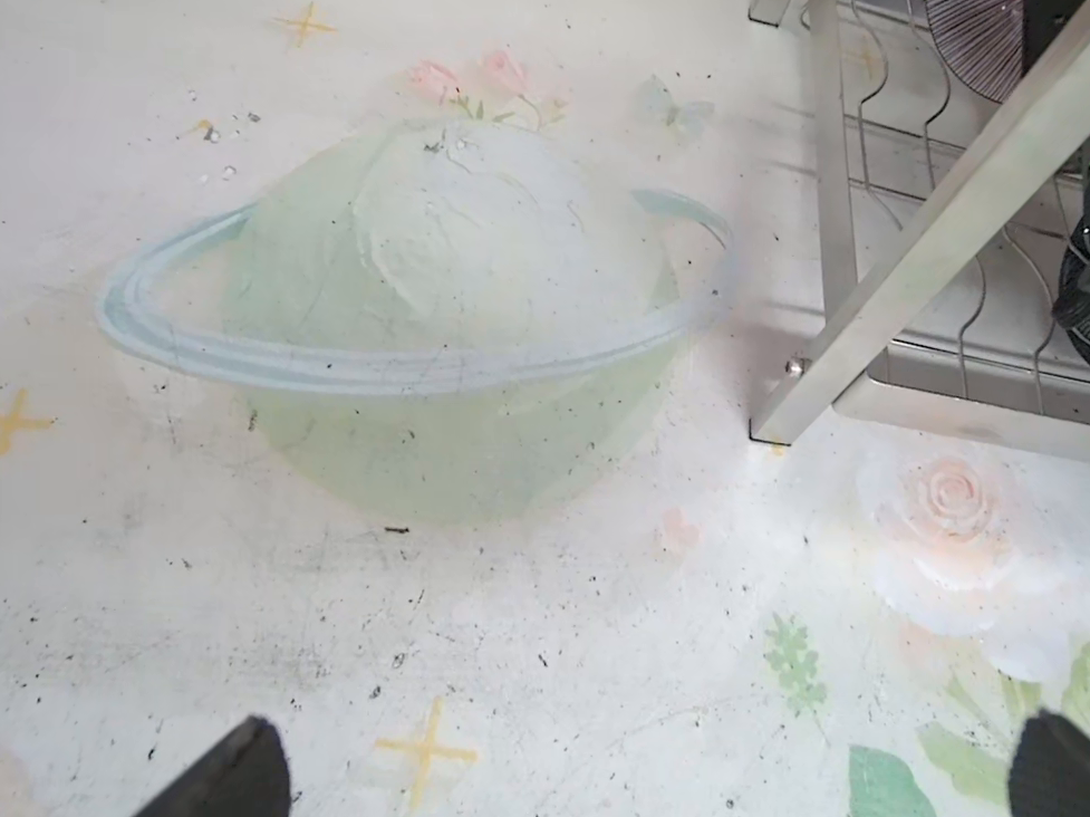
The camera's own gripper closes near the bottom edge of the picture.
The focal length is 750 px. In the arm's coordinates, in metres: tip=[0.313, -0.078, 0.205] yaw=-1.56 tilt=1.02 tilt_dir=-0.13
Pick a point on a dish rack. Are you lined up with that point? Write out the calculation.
Dish rack: at (946, 188)
Going straight down, the gripper lands at: (518, 803)
Error right in the image ≈ 0.093 m
Error up in the image ≈ 0.137 m
Image right, in the arm's axes = (cos(yaw), sin(yaw)) = (cos(-1.56), sin(-1.56)) = (0.011, -1.000)
Image up, in the arm's axes = (-sin(yaw), cos(yaw)) = (1.000, 0.011)
Move = error right * image right + error up * image up = 0.093 * (0.011, -1.000) + 0.137 * (1.000, 0.011) = (0.138, -0.091) m
Goal = tip + move = (0.313, -0.078) + (0.138, -0.091) = (0.451, -0.169) m
Distance to move = sqrt(0.138^2 + (-0.091)^2) = 0.165 m
Lined up (within 0.02 m)? 0.165 >= 0.02, so no
